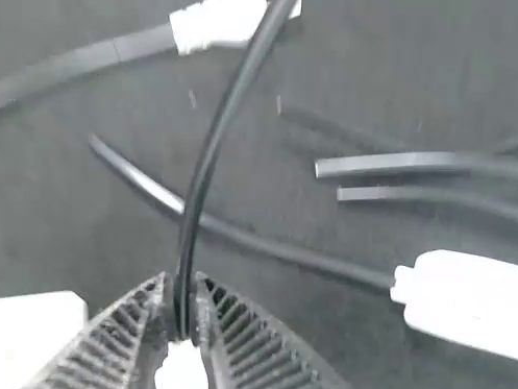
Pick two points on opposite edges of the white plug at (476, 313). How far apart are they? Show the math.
Physical size: about 3.3 cm
Opposite edges: (468, 345), (490, 259)
Apparent size = sqrt((490 - 468)^2 + (345 - 259)^2) = 89 px
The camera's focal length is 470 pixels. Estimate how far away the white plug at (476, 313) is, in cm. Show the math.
Distance = focal length * physical size / apparent size = 470 * 3.3 / 89 = 17.4 cm
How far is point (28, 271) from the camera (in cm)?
18.5
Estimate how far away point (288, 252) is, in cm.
18.2
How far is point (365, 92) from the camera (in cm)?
19.1
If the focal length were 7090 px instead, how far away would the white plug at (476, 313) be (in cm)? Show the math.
Distance = focal length * physical size / apparent size = 7090 * 3.3 / 89 = 262.9 cm
